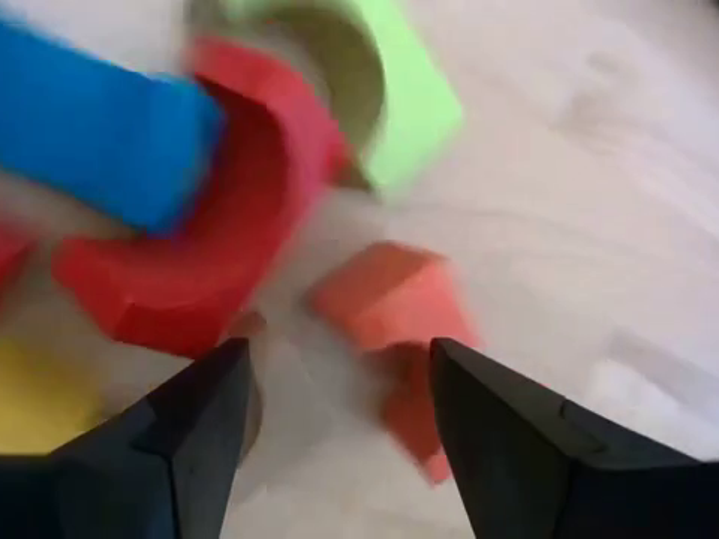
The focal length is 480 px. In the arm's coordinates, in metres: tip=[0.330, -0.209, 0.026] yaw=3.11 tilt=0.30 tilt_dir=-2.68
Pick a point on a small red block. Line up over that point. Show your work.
Small red block: pixel (403, 306)
Where the gripper would land: (299, 311)
Gap right in the image: about 0.019 m
Gap up in the image: about 0.009 m
Image right, in the arm's axes = (cos(yaw), sin(yaw)) = (cos(3.11), sin(3.11)) = (-1.000, 0.032)
Image up, in the arm's axes = (-sin(yaw), cos(yaw)) = (-0.032, -1.000)
Move = gap right * image right + gap up * image up = 0.019 * (-1.000, 0.032) + 0.009 * (-0.032, -1.000) = (-0.019, -0.008) m
New position = tip + move = (0.330, -0.209) + (-0.019, -0.008) = (0.311, -0.217) m
Distance to move = sqrt((-0.019)^2 + (-0.008)^2) = 0.021 m
Lined up before the move (within 0.02 m)? 0.021 >= 0.02, so no
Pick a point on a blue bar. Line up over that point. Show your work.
Blue bar: pixel (8, 96)
Where the gripper would land: (299, 311)
Gap right in the image: about -0.062 m
Gap up in the image: about 0.054 m
Image right, in the arm's axes = (cos(yaw), sin(yaw)) = (cos(3.11), sin(3.11)) = (-1.000, 0.032)
Image up, in the arm's axes = (-sin(yaw), cos(yaw)) = (-0.032, -1.000)
Move = gap right * image right + gap up * image up = -0.062 * (-1.000, 0.032) + 0.054 * (-0.032, -1.000) = (0.060, -0.056) m
New position = tip + move = (0.330, -0.209) + (0.060, -0.056) = (0.390, -0.265) m
Distance to move = sqrt(0.060^2 + (-0.056)^2) = 0.082 m
Lined up before the move (within 0.02 m)? 0.082 >= 0.02, so no
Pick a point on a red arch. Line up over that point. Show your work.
Red arch: pixel (217, 225)
Where the gripper would land: (299, 311)
Gap right in the image: about -0.026 m
Gap up in the image: about 0.029 m
Image right, in the arm's axes = (cos(yaw), sin(yaw)) = (cos(3.11), sin(3.11)) = (-1.000, 0.032)
Image up, in the arm's axes = (-sin(yaw), cos(yaw)) = (-0.032, -1.000)
Move = gap right * image right + gap up * image up = -0.026 * (-1.000, 0.032) + 0.029 * (-0.032, -1.000) = (0.025, -0.030) m
New position = tip + move = (0.330, -0.209) + (0.025, -0.030) = (0.355, -0.239) m
Distance to move = sqrt(0.025^2 + (-0.030)^2) = 0.039 m
Lined up before the move (within 0.02 m)? 0.039 >= 0.02, so no
